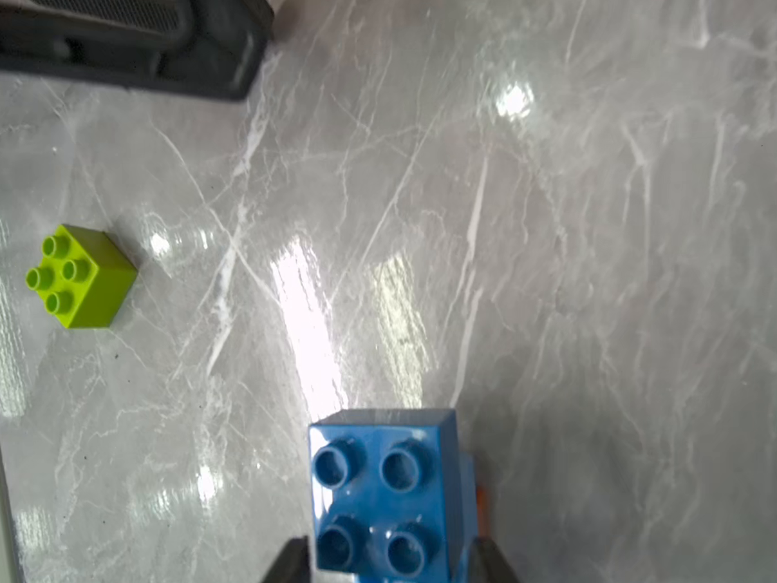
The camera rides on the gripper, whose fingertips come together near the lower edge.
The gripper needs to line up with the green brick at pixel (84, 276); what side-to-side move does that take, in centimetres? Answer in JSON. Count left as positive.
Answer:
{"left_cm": 13.1}
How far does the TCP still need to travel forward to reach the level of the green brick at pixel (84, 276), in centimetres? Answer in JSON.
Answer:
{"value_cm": 10.7}
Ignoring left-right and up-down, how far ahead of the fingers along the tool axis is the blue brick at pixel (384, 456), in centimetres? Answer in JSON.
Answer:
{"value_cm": 0.6}
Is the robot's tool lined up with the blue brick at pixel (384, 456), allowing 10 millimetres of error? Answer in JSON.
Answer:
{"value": false}
